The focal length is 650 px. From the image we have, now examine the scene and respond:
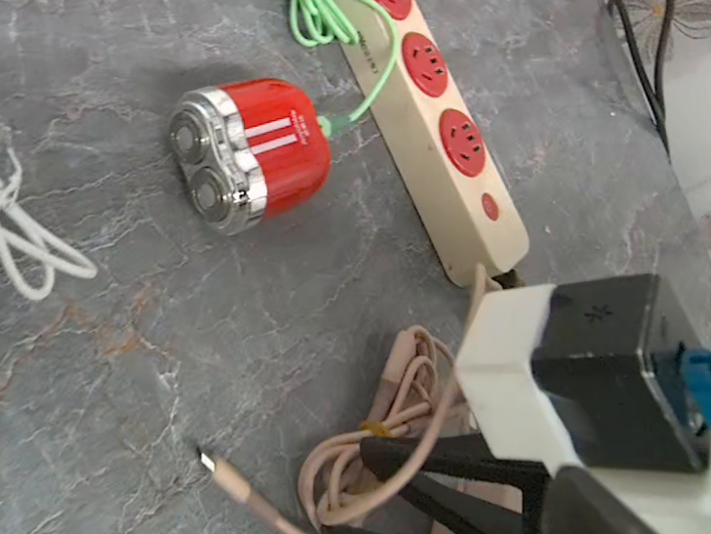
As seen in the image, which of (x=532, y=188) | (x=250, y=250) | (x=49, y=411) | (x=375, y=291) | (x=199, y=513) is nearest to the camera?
(x=49, y=411)

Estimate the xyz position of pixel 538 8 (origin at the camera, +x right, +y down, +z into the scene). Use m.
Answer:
(0.152, -0.209, 0.576)

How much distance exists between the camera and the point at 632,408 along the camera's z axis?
0.158 m

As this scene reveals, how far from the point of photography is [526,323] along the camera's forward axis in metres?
0.172

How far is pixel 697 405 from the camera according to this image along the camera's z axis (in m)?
0.166

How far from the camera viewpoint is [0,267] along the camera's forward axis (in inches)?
7.74

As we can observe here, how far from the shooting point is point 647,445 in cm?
16.2

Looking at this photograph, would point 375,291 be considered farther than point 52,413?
Yes

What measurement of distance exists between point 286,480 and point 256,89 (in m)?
0.142

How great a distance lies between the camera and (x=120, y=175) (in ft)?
0.778

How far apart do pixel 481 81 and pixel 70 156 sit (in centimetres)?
31.9

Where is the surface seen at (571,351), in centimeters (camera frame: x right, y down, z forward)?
(4.3, 1.5, 15.9)

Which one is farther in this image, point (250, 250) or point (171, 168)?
point (250, 250)

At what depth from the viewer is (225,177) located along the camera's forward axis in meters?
0.240

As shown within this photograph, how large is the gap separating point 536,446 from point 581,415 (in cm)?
1.3

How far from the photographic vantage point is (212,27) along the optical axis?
0.289 metres

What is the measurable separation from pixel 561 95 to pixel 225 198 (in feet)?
1.287

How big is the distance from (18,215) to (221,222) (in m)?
0.080

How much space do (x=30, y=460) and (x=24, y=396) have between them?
0.017m

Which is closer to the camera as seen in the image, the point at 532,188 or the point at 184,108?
the point at 184,108

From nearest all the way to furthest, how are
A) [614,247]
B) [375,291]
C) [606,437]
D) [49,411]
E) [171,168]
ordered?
[606,437]
[49,411]
[171,168]
[375,291]
[614,247]

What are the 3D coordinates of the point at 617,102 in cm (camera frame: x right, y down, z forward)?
(22.9, -14.4, 64.0)

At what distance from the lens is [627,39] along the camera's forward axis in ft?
2.247
